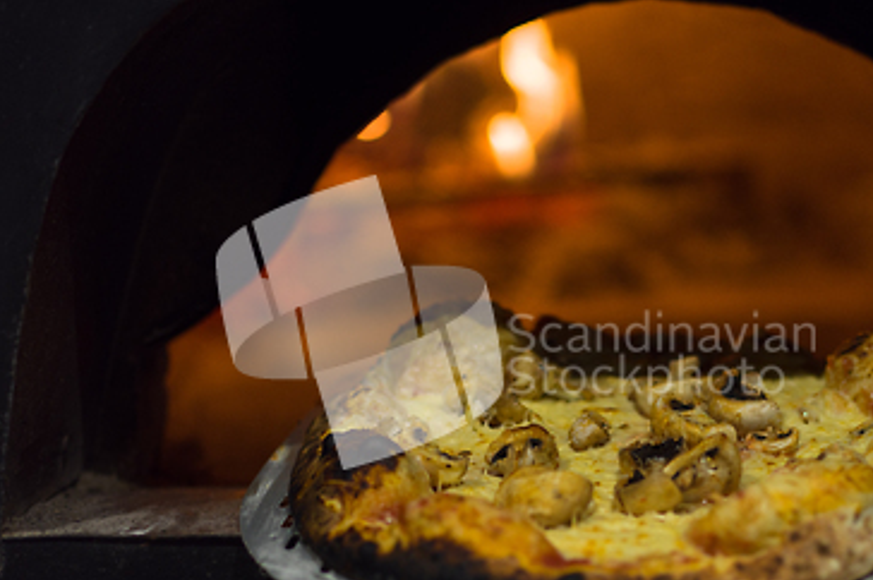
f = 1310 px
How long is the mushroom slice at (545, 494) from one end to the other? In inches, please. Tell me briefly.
The span of the mushroom slice at (545, 494) along its longest direction is 1.7 inches.
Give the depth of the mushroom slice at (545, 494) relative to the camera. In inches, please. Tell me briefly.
In this image, the depth of the mushroom slice at (545, 494) is roughly 23.0 inches.
